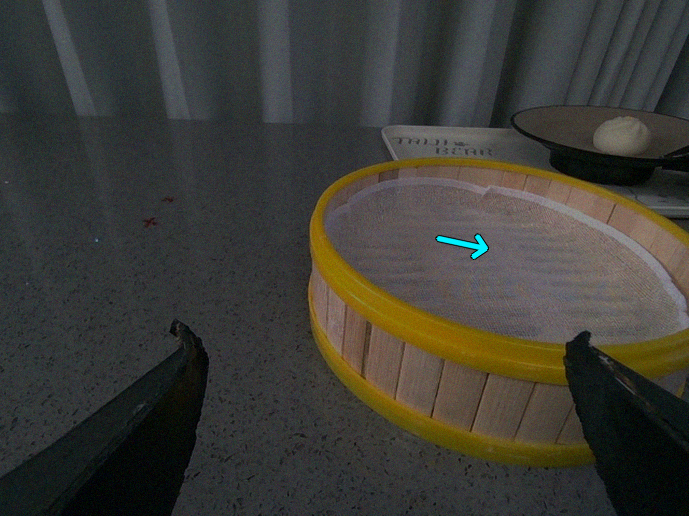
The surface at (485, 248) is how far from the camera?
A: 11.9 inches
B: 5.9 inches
A: 11.9 inches
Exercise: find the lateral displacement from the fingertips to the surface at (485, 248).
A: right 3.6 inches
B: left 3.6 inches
A: right 3.6 inches
